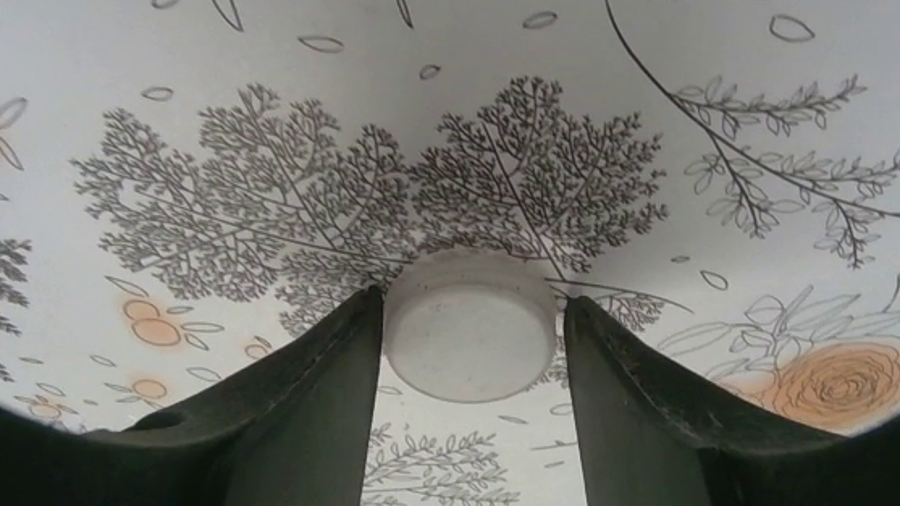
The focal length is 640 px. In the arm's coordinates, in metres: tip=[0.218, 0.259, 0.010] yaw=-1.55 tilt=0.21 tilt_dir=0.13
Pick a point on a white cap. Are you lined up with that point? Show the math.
White cap: at (467, 316)
Where the gripper would land: (472, 305)
Offset right in the image ≈ -0.001 m
Offset up in the image ≈ 0.007 m
Image right, in the arm's axes = (cos(yaw), sin(yaw)) = (cos(-1.55), sin(-1.55)) = (0.021, -1.000)
Image up, in the arm's axes = (-sin(yaw), cos(yaw)) = (1.000, 0.021)
Move = offset right * image right + offset up * image up = -0.001 * (0.021, -1.000) + 0.007 * (1.000, 0.021) = (0.007, 0.001) m
Goal = tip + move = (0.218, 0.259) + (0.007, 0.001) = (0.225, 0.260) m
Length of the move = sqrt(0.007^2 + 0.001^2) = 0.007 m
Lined up (within 0.02 m)? 0.007 < 0.02, so yes
